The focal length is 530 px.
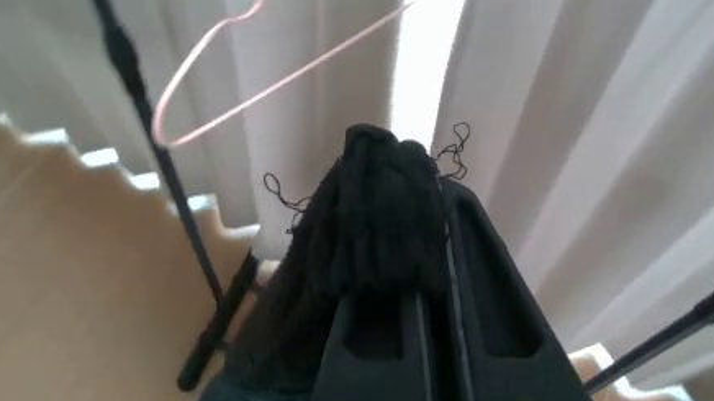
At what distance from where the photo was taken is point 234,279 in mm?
1369

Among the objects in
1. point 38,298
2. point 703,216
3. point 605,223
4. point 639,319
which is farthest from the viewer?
point 38,298

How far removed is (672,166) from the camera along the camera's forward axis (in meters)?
0.689

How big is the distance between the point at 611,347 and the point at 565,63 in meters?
0.838

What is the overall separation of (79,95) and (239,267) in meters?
0.554

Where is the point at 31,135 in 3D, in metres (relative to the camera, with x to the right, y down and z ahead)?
(-0.942, -0.189, 1.585)

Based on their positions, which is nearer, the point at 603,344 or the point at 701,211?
the point at 701,211

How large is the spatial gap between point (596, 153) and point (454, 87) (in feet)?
0.712

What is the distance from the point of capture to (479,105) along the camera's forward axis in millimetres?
740

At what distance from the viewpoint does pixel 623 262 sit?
857 millimetres

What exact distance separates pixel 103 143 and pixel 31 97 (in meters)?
0.196

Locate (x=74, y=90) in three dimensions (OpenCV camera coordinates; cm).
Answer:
(-64.7, -25.2, 125.5)

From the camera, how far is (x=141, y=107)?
0.741 meters

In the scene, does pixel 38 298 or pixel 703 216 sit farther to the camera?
pixel 38 298

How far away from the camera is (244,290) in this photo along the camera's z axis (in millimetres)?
1364

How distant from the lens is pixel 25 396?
1.216 metres

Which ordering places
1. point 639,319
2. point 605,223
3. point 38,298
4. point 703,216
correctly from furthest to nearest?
point 38,298 > point 639,319 > point 605,223 > point 703,216

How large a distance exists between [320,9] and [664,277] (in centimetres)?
71.3

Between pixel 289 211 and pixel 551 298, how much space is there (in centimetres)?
59.7

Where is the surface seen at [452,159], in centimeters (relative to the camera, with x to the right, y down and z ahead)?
(15.6, -6.5, 84.5)

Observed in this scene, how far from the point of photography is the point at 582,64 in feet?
1.998

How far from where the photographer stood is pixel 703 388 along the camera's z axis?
1103 millimetres

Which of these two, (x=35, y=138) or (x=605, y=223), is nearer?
(x=605, y=223)
